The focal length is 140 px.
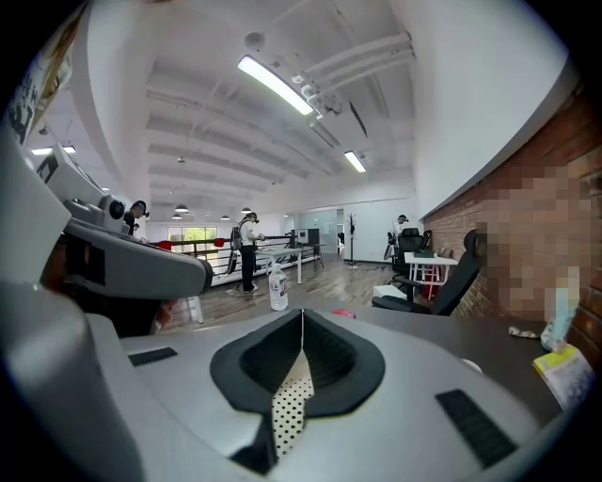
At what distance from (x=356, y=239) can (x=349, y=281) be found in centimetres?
216.2

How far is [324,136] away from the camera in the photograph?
2180 millimetres

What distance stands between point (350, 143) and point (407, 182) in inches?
104.62

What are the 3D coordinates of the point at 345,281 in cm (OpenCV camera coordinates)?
(96.4, 92.1, 307.8)

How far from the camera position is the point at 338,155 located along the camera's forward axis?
13.134 feet

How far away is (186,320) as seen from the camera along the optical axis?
1444 mm

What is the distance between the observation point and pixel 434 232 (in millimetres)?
2174

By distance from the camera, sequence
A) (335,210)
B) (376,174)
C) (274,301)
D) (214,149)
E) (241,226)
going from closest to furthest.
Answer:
(274,301) → (241,226) → (214,149) → (376,174) → (335,210)

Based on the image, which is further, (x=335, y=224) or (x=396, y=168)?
(x=335, y=224)

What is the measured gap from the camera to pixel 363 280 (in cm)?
303.6

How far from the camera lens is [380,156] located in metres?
3.326

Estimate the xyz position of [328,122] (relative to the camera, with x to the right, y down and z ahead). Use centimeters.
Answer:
(39.9, -182.0, 182.3)

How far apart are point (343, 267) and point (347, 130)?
360.7 centimetres

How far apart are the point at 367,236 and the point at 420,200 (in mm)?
2097

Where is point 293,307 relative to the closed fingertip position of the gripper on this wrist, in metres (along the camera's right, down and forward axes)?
(-0.033, 0.244, 0.488)

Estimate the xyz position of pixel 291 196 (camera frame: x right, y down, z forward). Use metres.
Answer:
(-0.538, -1.998, 6.284)

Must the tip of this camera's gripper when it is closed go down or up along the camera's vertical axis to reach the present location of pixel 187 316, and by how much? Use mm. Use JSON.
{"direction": "down", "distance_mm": 1025}

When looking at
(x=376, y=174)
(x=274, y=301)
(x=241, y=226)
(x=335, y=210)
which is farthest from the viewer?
(x=335, y=210)

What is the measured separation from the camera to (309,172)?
220.36 inches

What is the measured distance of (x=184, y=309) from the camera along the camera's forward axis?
1.709 meters

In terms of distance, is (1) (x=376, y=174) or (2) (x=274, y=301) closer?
(2) (x=274, y=301)

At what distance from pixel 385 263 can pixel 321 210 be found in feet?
10.279

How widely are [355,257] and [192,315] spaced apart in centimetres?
476.1

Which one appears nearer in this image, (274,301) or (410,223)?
(274,301)

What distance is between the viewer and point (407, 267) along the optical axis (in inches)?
85.98

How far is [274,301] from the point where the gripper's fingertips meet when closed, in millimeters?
535

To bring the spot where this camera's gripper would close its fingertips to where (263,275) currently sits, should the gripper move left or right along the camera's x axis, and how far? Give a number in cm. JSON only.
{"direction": "left", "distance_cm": 104.3}
